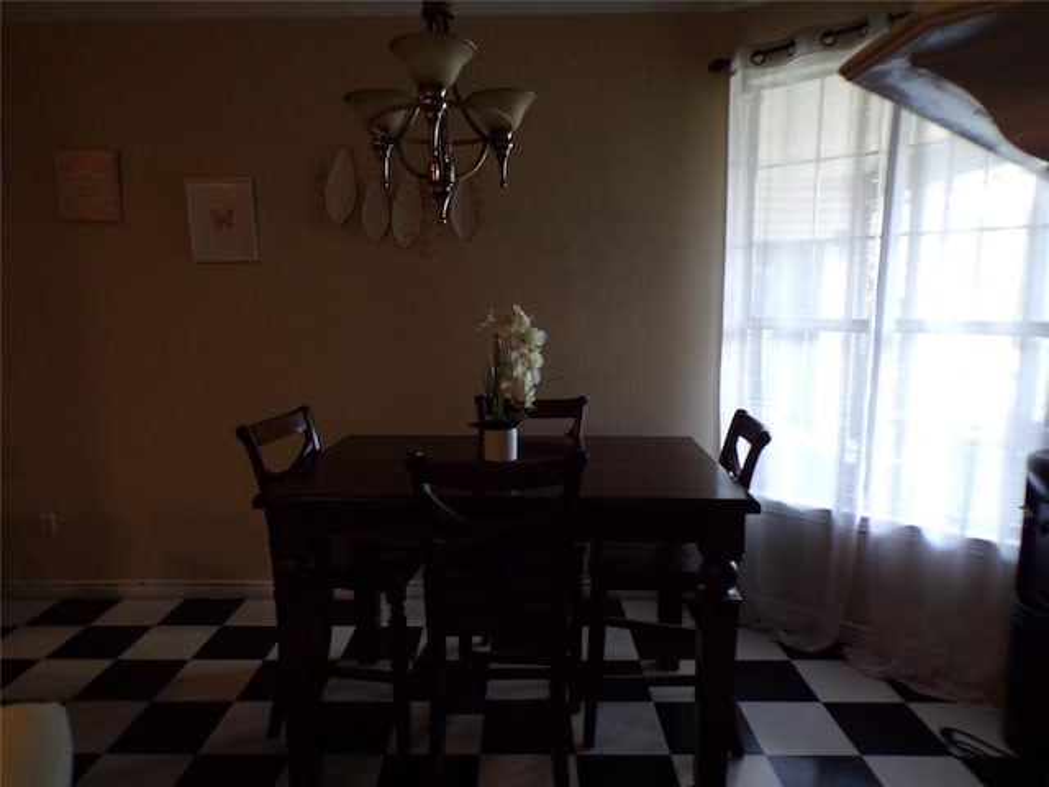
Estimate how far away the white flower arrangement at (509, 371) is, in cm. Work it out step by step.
Endpoints: (513, 303), (515, 423)
Actual span ≈ 33.1 cm
Apparent span = √((515 − 513)² + (423 − 303)²) = 120 px
Focal length ≈ 620 px
Distance from the camera = focal length × actual span ÷ apparent span = 620 × 33.1 ÷ 120 = 171.0 cm
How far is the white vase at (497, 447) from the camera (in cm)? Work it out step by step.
Endpoints: (480, 444), (518, 444)
Actual span ≈ 11.3 cm
Apparent span = 518 − 480 = 38 px
Distance from the camera = focal length × actual span ÷ apparent span = 620 × 11.3 ÷ 38 = 184.4 cm
